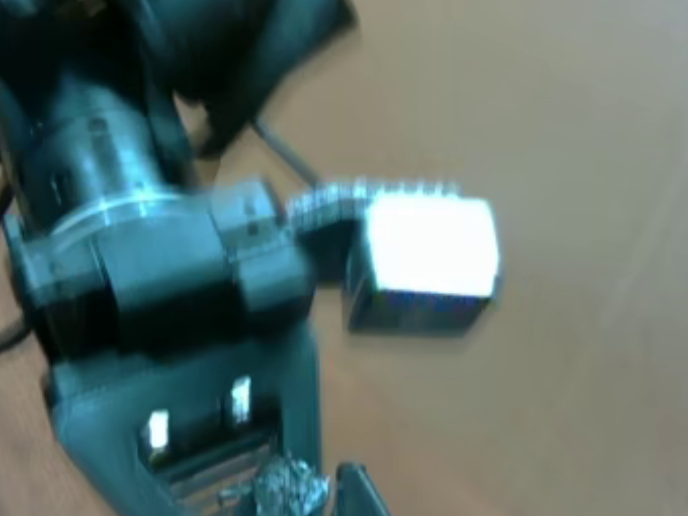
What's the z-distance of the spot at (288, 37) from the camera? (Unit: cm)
Looks like 19.6cm.
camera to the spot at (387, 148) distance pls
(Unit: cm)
Roughly 82.1cm.
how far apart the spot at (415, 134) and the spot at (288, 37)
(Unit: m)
approx 0.607m
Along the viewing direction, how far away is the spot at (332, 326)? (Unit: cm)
87.8cm from the camera.
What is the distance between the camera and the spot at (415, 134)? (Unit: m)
Somewhere near 0.789m.
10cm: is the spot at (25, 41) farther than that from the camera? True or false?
true
